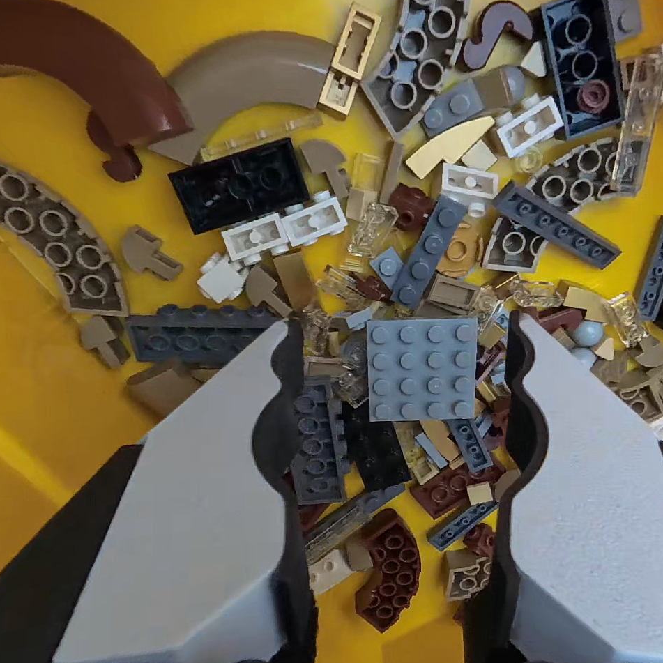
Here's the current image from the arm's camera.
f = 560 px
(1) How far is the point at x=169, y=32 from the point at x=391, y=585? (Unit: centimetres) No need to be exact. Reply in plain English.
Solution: The distance from the point at x=169, y=32 to the point at x=391, y=585 is 19 centimetres.
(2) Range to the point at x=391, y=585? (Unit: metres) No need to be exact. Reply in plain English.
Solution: The z-distance from the camera to the point at x=391, y=585 is 0.20 metres.
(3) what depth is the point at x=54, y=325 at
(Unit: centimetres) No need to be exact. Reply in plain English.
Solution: The camera sees the point at x=54, y=325 at a depth of 17 centimetres.
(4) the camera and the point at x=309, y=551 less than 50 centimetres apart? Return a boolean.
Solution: true
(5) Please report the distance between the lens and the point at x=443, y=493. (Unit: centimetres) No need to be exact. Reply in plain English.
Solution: From the viewpoint of this photo, the point at x=443, y=493 is 19 centimetres away.
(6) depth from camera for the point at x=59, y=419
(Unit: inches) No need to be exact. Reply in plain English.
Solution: In camera coordinates, the point at x=59, y=419 has a depth of 6 inches.
